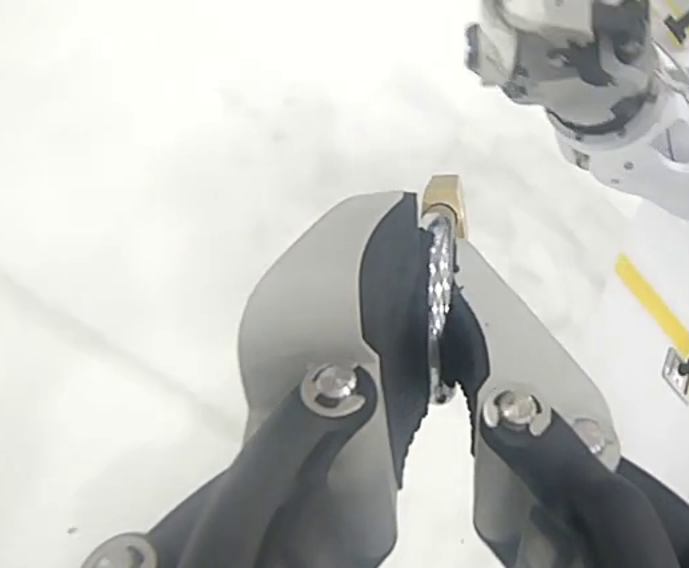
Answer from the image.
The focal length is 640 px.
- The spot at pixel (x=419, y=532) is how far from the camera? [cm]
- 34.3 cm
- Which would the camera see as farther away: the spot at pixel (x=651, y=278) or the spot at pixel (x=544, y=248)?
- The spot at pixel (x=651, y=278)
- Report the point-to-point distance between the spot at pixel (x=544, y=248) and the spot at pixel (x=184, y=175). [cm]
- 29.0 cm
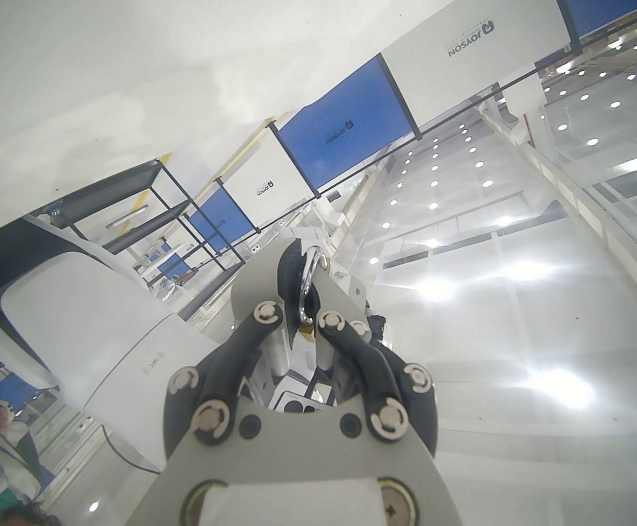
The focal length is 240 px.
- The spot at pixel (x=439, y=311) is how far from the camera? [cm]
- 464.2 cm
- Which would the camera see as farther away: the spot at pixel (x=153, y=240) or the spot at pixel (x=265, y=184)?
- The spot at pixel (x=153, y=240)
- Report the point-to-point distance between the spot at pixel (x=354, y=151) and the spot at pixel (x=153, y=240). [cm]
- 451.2 cm
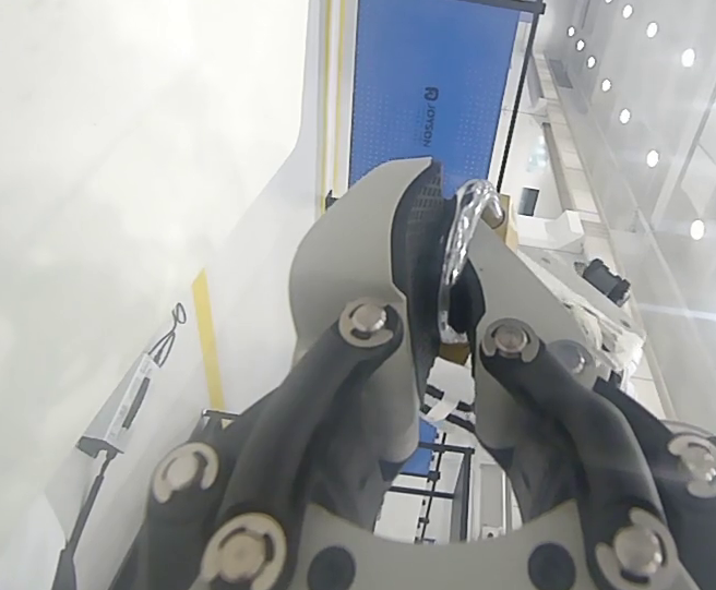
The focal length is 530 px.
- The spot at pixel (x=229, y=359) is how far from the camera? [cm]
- 265.2 cm
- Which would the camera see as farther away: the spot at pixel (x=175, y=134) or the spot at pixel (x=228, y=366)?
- The spot at pixel (x=228, y=366)
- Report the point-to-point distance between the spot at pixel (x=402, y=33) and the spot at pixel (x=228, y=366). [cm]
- 209.9 cm
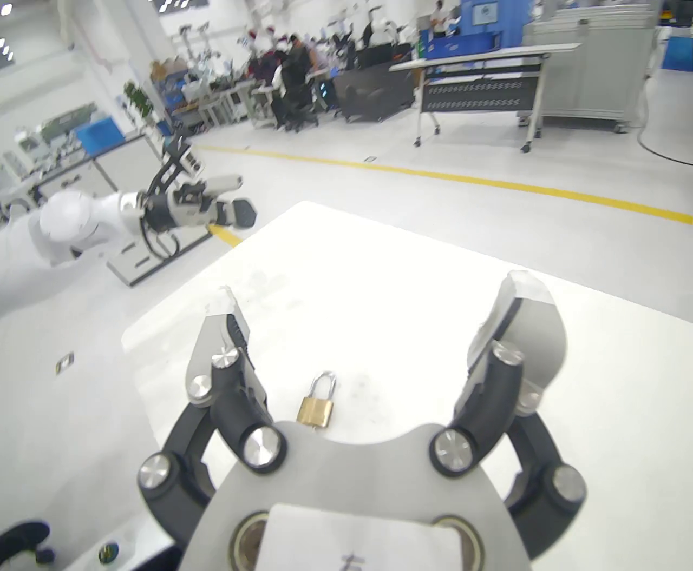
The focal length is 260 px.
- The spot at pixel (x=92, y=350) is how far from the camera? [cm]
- 180.5 cm
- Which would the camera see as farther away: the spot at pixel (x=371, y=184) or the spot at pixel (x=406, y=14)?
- The spot at pixel (x=406, y=14)
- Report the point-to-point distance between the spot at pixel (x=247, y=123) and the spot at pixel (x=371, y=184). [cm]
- 572.0 cm
